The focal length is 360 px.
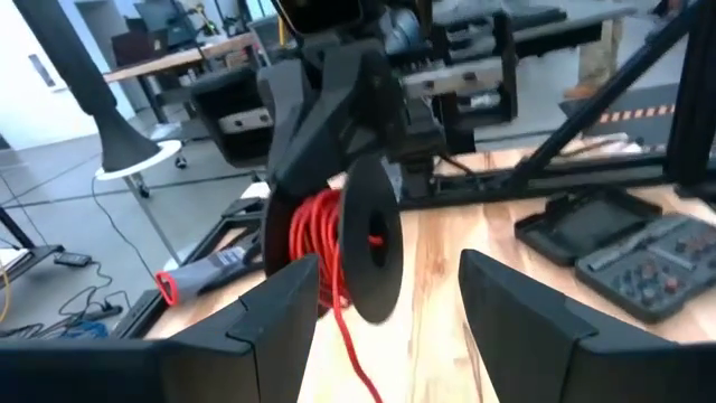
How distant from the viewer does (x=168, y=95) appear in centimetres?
351.4

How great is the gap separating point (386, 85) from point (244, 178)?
3200 millimetres

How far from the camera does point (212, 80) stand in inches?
8.40

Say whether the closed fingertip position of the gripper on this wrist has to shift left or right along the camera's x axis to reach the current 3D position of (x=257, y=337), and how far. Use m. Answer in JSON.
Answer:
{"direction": "left", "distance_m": 0.027}

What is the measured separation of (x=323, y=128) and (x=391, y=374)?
291mm

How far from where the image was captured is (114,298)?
6.749ft

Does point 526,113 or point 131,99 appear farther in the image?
point 131,99

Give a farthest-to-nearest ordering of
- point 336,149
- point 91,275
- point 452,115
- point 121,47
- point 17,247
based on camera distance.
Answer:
point 121,47 > point 17,247 > point 91,275 > point 452,115 > point 336,149

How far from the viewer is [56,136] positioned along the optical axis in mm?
4785

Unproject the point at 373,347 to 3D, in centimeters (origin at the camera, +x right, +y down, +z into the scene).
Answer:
(1.3, 15.5, 39.6)

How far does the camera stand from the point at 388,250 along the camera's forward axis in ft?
0.506

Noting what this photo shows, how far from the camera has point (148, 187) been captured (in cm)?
355.8

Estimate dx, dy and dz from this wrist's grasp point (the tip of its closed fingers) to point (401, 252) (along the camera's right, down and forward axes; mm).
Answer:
(8, 3, 57)

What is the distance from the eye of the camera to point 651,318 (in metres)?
0.337

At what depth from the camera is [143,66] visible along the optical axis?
8.927 ft

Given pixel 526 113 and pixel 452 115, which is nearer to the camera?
pixel 452 115

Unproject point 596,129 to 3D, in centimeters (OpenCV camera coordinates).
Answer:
(152.3, -49.1, 232.3)

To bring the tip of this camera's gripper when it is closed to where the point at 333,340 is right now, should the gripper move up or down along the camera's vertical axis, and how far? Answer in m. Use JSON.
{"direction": "down", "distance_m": 0.137}

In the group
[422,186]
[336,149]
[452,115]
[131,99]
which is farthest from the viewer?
[131,99]

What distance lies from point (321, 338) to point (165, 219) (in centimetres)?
284.2

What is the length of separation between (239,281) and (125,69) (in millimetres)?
2941

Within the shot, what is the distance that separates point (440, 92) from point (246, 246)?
1.648 feet

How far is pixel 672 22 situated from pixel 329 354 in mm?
547

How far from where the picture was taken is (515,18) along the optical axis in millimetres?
866

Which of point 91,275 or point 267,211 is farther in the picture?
point 91,275

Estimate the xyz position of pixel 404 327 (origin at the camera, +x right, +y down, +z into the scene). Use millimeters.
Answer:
(49, 138, 410)

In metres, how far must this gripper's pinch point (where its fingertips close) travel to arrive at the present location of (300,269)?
0.033
